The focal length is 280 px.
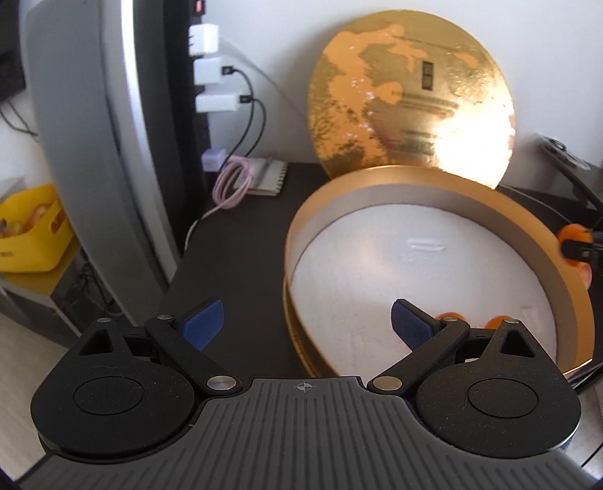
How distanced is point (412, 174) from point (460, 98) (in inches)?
6.22

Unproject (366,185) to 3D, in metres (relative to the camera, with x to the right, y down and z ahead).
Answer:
(0.080, -0.069, 0.375)

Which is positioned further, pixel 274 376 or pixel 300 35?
pixel 300 35

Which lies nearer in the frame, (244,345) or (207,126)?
(244,345)

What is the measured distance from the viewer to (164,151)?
1.226 ft

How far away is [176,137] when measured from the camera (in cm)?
40.0

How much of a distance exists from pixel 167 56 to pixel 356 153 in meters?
0.323

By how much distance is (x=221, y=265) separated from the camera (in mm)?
336

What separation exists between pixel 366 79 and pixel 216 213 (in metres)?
0.301

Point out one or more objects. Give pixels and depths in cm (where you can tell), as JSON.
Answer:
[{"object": "yellow bin", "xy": [34, 232]}, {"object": "gold lid", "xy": [410, 98], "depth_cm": 36.8}, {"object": "small notepad", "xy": [270, 175], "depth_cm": 47.6}, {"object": "pink cable coil", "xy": [234, 185]}, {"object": "held tangerine", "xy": [574, 232]}]

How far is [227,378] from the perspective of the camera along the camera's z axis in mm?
63

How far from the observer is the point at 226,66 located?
33.9 centimetres

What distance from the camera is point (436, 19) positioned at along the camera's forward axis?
31.2 centimetres

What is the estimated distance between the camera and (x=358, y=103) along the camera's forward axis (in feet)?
1.238

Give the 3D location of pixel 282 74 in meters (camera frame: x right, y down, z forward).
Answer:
(-0.044, -0.282, 0.434)

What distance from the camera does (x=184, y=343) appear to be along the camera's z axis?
77mm

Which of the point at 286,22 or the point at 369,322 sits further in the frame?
the point at 286,22

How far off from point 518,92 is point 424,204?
1.163ft
